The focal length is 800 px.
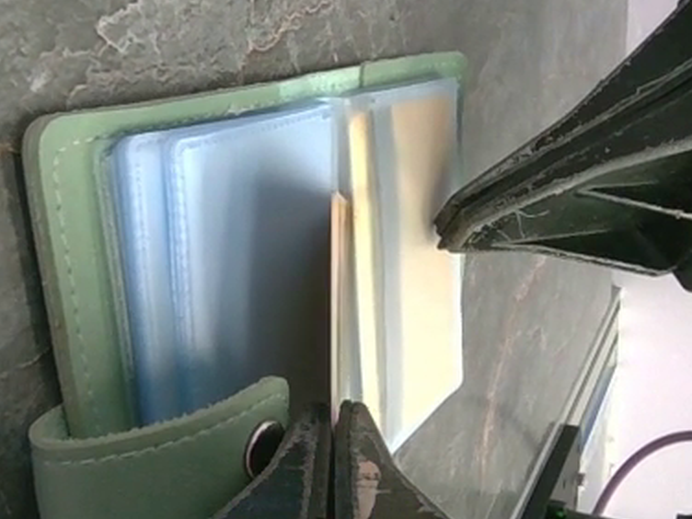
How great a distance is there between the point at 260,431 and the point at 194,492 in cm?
1.4

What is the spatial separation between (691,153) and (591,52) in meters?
0.260

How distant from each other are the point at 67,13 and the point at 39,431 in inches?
2.28

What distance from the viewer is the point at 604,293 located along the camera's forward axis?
60.0 centimetres

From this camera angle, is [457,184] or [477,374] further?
[477,374]

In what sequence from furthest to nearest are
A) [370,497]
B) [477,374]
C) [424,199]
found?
[477,374], [424,199], [370,497]

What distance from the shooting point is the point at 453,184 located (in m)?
0.238

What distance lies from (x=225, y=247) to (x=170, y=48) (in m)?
0.034

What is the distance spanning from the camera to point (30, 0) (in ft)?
0.351

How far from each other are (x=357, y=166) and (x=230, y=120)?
0.153 ft

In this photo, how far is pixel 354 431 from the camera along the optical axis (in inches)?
4.82

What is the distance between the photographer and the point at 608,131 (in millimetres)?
205

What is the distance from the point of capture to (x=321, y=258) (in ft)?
0.549

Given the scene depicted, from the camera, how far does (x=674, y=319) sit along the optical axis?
66.2 centimetres

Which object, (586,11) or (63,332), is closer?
(63,332)

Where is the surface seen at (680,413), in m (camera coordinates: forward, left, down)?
(0.686, -0.292, 0.135)

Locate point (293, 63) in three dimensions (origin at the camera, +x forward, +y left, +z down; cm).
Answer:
(16.8, 1.1, -4.0)

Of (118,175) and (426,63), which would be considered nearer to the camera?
(118,175)

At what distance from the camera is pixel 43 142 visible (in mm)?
105

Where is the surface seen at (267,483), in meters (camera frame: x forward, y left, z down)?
(0.100, 0.010, 0.029)

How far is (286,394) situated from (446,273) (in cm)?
10.6

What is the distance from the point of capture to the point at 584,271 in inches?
20.11

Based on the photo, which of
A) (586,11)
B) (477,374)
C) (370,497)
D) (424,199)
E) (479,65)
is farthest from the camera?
(586,11)
